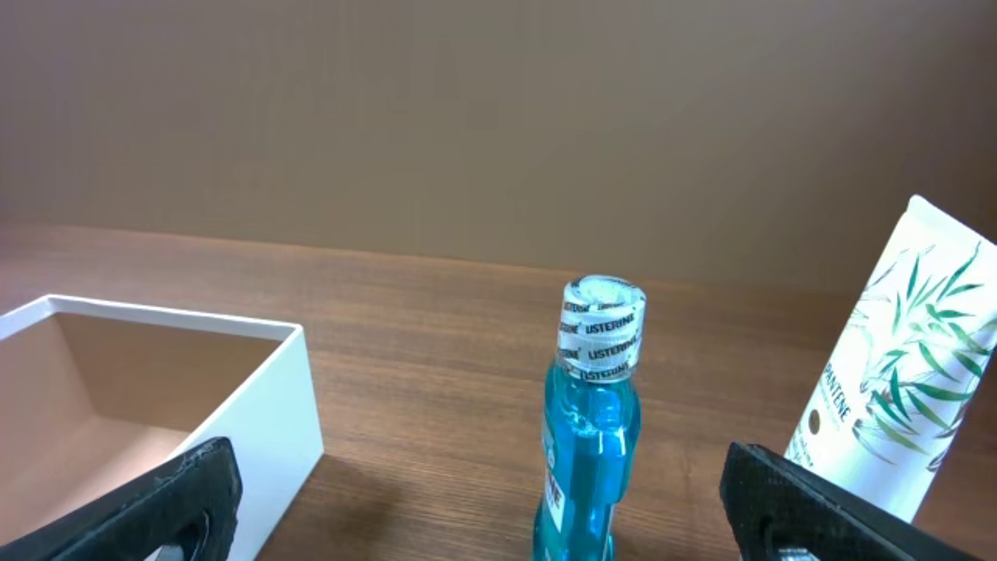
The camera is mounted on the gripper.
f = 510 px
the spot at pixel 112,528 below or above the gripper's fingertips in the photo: below
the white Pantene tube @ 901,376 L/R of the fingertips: right
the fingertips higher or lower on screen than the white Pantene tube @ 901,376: lower
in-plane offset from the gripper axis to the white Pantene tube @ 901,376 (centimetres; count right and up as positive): (12.5, -2.0)
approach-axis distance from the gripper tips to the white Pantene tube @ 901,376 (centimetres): 5.7
